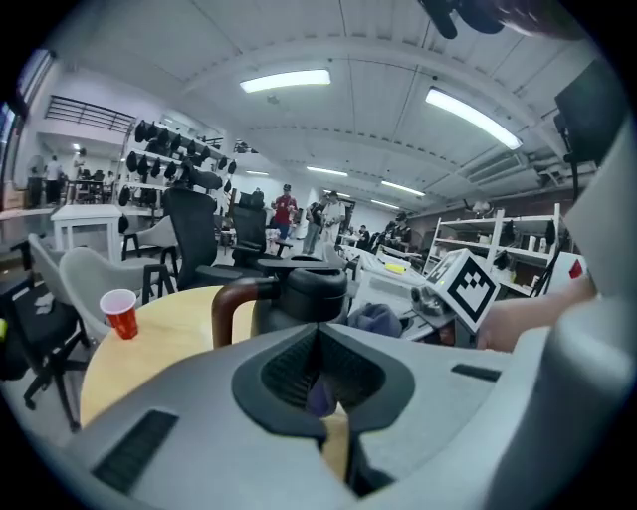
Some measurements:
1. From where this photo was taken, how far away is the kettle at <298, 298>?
15 cm
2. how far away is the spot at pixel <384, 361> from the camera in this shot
6 cm
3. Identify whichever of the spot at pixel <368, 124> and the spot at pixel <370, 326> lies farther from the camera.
the spot at pixel <368, 124>
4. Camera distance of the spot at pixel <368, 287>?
119 cm
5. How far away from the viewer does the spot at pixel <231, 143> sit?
295 cm
